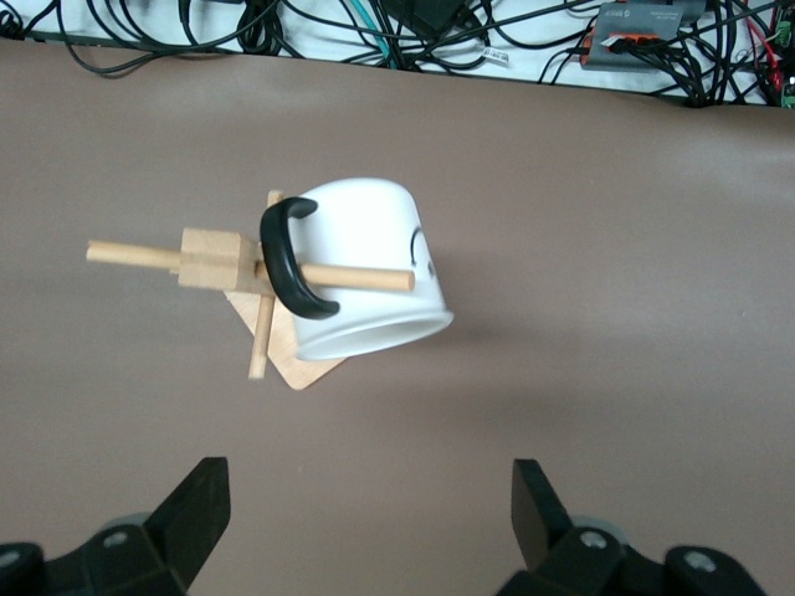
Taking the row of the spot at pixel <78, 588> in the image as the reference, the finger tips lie above it.
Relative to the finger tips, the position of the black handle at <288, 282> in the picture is higher.
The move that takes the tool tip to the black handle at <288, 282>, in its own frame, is 0.04 m to the left, 0.07 m up and 0.07 m forward.
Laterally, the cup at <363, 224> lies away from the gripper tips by 0.01 m to the left.
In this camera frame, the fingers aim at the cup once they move up.
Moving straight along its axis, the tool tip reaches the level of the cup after 0.09 m.
